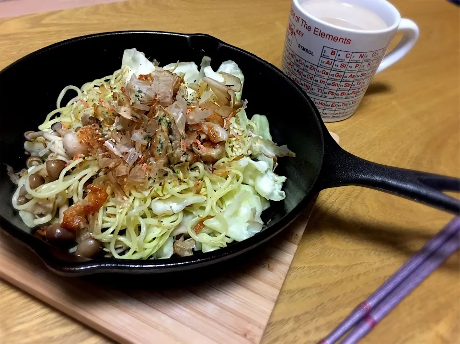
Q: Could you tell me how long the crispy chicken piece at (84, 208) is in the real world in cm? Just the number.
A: 3.4
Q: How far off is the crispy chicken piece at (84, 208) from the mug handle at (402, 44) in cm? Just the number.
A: 29.8
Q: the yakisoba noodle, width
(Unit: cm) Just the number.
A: 17.3
